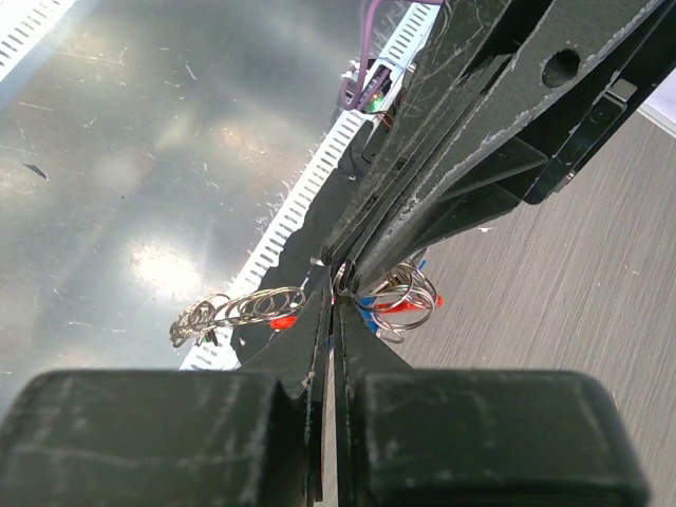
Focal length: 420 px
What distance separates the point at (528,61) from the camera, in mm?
101 mm.
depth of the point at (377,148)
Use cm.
52.9 cm.
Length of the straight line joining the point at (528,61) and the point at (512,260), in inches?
19.3 in.
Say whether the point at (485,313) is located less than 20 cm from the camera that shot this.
No.
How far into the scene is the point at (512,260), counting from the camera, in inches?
21.7 in.
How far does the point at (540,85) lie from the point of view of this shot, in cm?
10.1 cm.
